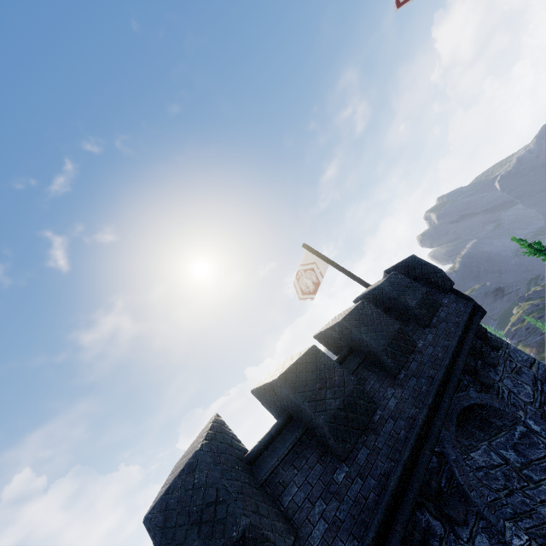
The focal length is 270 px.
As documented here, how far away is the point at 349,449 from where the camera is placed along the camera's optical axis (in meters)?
4.89

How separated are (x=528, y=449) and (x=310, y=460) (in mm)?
6468

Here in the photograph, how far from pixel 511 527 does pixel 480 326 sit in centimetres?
568

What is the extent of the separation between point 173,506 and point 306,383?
113 inches

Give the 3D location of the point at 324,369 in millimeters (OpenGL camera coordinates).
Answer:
(1101, -2066, -5824)

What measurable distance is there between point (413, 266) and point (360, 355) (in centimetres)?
559

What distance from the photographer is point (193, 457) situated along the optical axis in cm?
415

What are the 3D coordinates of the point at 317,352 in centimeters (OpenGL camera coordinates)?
(101, -180, -614)

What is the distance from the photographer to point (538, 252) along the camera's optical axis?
11.0m

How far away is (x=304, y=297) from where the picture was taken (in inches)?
558

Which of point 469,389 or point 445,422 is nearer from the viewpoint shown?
point 445,422

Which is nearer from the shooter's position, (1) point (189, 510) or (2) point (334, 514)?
(1) point (189, 510)

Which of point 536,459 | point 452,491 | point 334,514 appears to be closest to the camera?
point 334,514

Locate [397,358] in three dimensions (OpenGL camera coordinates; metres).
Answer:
(3.05, -2.10, -6.70)

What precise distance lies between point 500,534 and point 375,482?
102 inches

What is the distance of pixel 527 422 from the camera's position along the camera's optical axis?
22.7ft

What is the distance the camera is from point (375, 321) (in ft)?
24.2

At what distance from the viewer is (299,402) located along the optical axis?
5184 millimetres

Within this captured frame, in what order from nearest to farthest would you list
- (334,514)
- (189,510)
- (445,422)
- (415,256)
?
(189,510), (334,514), (445,422), (415,256)

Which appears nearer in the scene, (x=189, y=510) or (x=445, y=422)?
(x=189, y=510)

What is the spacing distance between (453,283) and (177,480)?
10.5 metres

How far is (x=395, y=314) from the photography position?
8477 millimetres

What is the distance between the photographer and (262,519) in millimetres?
3828
